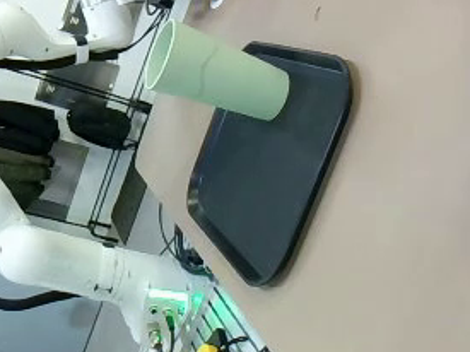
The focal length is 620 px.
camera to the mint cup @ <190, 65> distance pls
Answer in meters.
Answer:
It's roughly 0.665 m from the lens.
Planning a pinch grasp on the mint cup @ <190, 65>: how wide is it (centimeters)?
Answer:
About 7.2 cm.
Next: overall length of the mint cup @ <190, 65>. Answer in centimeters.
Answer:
17.5 cm end to end.
